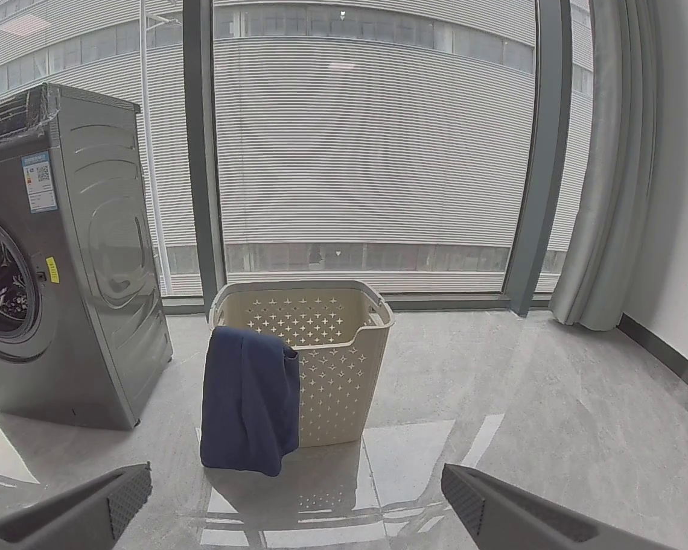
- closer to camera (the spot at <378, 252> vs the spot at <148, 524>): spot at <148, 524>
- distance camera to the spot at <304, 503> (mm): 561
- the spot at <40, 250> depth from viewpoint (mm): 439
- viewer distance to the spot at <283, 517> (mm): 524
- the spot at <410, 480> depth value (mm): 645
